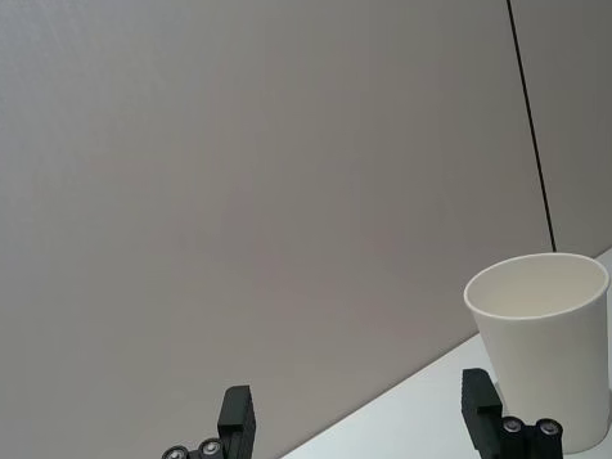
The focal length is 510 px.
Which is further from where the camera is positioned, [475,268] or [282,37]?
[475,268]

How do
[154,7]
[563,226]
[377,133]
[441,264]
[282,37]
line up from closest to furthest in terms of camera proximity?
[154,7] → [282,37] → [377,133] → [441,264] → [563,226]

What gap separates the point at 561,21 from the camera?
46.8 centimetres

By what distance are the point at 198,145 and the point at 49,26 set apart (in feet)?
0.361

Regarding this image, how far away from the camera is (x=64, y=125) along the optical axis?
31.6 cm

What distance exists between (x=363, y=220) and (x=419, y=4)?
182mm

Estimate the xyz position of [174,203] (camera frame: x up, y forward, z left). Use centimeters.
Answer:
(1.7, 34.7, 8.8)

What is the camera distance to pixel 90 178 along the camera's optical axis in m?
0.325

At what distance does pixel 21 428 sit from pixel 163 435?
8.8 centimetres

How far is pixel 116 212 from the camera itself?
33.4cm

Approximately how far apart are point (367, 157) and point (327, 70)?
74mm

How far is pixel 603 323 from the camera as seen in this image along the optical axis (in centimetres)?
29.1

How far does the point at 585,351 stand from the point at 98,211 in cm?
31.2

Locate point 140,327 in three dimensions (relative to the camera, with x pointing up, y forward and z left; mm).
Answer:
(-66, 347, 111)

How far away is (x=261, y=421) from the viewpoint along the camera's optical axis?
0.388m

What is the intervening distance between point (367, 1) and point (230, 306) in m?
0.252

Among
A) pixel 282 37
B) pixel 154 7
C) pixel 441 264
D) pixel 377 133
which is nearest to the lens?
pixel 154 7

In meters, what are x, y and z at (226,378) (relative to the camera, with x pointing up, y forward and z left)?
(-0.109, 0.375, 0.057)

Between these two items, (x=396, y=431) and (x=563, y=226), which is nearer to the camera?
(x=396, y=431)

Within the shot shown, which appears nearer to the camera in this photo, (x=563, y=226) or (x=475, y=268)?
(x=475, y=268)

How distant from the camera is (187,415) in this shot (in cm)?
36.6

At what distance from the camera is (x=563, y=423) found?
302 mm

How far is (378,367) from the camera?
42.7 centimetres
